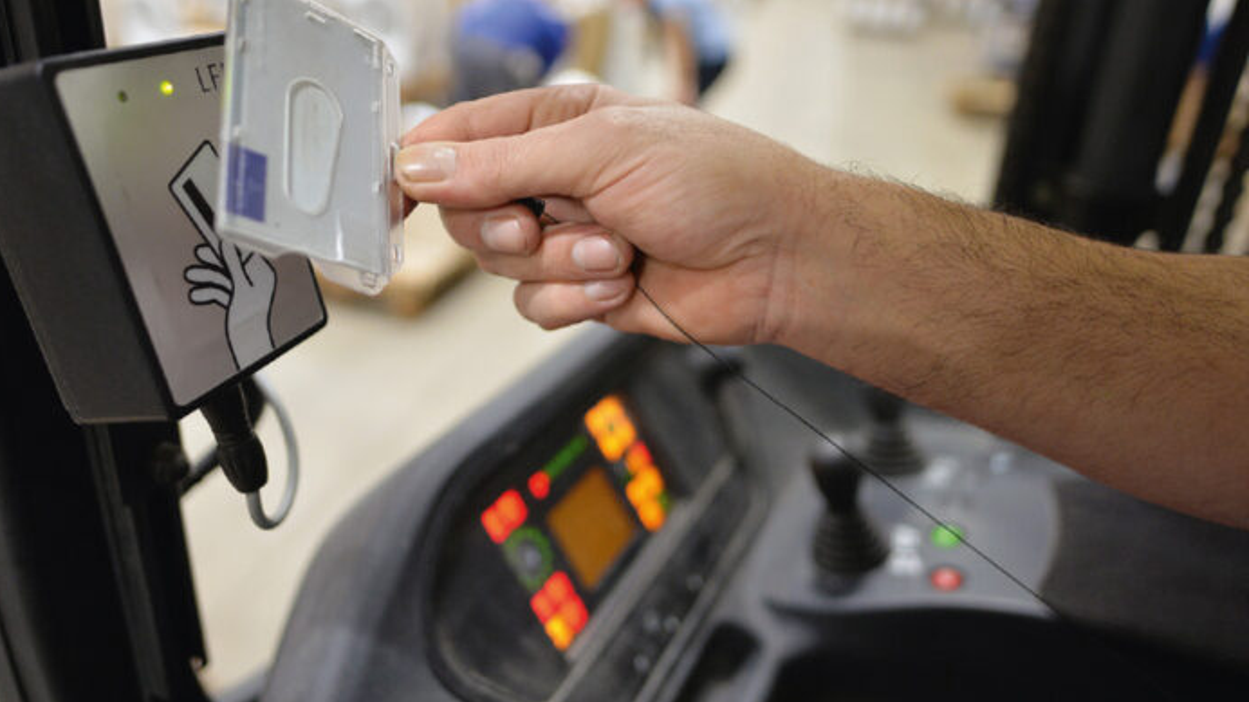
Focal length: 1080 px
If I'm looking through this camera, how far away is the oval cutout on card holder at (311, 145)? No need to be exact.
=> 28 cm.
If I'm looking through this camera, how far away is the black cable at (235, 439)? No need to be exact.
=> 31 cm.
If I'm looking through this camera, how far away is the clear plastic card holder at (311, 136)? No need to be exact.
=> 28 cm.
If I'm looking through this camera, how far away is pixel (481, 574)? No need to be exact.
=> 45 cm.
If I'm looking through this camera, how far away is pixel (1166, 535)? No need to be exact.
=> 44 cm.
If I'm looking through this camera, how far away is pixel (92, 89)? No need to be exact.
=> 25 cm.
